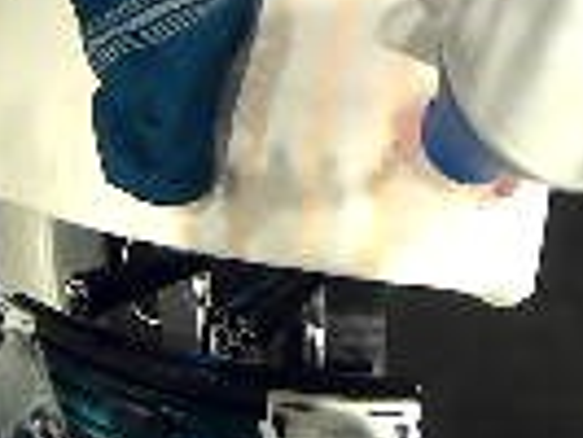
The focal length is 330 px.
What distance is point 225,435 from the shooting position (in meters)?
0.313

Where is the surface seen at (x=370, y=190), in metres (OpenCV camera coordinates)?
(0.072, -0.027, 0.311)

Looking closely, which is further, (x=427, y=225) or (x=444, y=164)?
(x=427, y=225)

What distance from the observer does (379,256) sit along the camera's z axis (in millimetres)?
312

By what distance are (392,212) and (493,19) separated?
0.269 metres

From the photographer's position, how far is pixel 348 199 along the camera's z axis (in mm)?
318

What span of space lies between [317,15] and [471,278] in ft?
1.012

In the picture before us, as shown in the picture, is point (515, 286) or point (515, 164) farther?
point (515, 286)

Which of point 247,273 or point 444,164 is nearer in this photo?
point 444,164

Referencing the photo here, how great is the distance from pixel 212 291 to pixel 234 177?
0.453 meters

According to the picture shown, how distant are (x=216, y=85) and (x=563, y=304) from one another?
3.508 ft

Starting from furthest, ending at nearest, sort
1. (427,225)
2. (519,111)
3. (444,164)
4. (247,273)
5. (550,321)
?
(550,321)
(247,273)
(427,225)
(444,164)
(519,111)

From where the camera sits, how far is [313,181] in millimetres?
329

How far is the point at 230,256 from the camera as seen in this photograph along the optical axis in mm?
366

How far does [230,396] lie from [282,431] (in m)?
0.059

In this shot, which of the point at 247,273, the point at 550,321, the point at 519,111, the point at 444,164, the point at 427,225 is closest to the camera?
the point at 519,111

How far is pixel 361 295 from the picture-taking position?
0.672 metres

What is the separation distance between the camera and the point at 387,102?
0.301 metres

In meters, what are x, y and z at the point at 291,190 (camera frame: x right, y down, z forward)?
(0.000, -0.027, 0.337)

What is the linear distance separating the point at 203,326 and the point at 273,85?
1.904ft

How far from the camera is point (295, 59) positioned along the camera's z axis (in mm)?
330

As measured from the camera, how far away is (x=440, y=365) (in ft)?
3.026

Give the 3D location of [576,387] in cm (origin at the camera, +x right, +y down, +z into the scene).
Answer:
(90.2, 62.1, 74.8)
